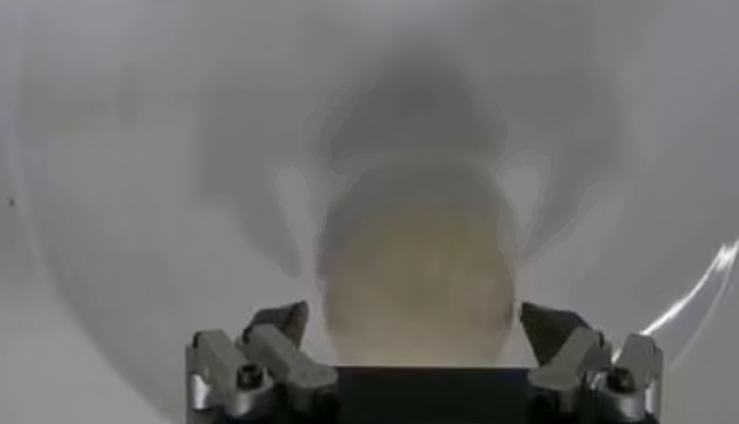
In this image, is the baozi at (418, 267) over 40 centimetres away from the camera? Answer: no
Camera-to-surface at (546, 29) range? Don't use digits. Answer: twenty-four centimetres
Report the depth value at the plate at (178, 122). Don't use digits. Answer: twenty-four centimetres
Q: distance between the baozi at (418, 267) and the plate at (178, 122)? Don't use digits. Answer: twelve centimetres
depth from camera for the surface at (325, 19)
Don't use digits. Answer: twenty-four centimetres
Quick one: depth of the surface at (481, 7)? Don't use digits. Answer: twenty-four centimetres
